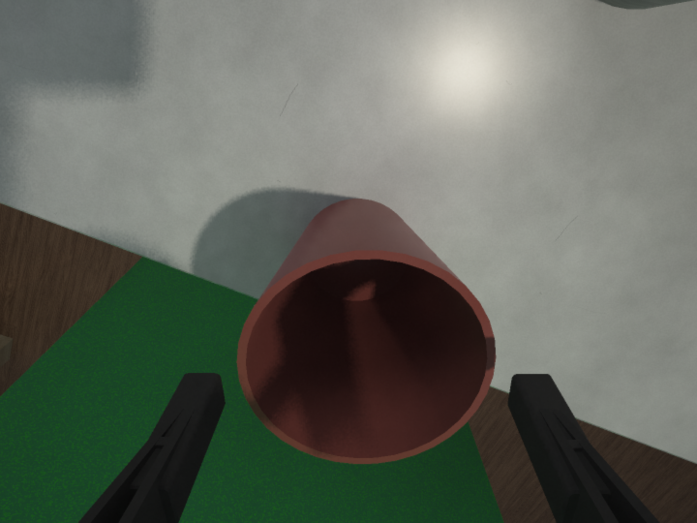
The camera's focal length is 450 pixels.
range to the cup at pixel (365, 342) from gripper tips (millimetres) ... 95
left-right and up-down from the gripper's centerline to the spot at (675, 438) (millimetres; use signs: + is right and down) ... 215, 149
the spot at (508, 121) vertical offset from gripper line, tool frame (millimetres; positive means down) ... -60
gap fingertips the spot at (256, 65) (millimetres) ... 159
